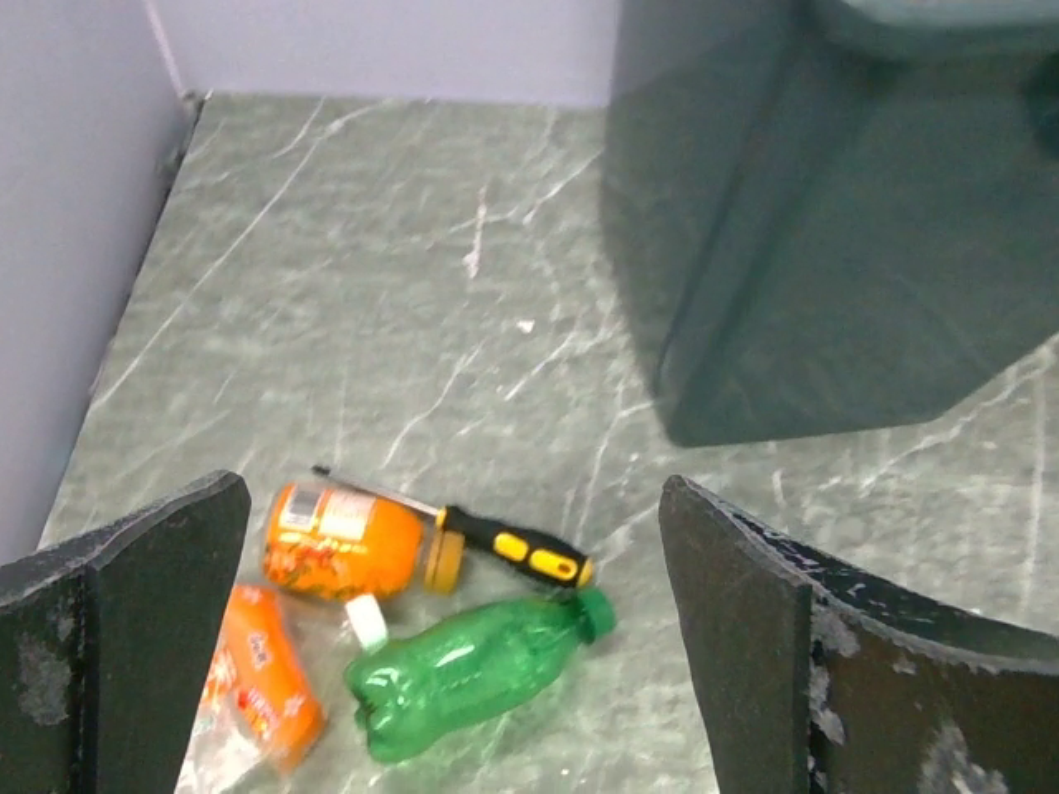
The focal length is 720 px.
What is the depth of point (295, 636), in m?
0.42
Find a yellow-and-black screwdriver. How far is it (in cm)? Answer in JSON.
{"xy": [543, 558], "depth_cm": 44.5}
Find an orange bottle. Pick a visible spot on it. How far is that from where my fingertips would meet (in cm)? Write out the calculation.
Where the fingertips would meet: at (452, 485), depth ≈ 14.9 cm
Orange bottle: at (345, 538), depth ≈ 41.9 cm
Forward = object depth − fingertip depth = 41.9 − 14.9 = 27.0 cm
Right of the fingertips ≈ -7.4 cm
Down from the fingertips ≈ 6.3 cm
Total distance = √(forward² + right² + down²) = √(27.0² + (-7.4)² + 6.3²) = 28.7 cm
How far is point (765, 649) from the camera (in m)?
0.09
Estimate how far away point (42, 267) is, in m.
0.51
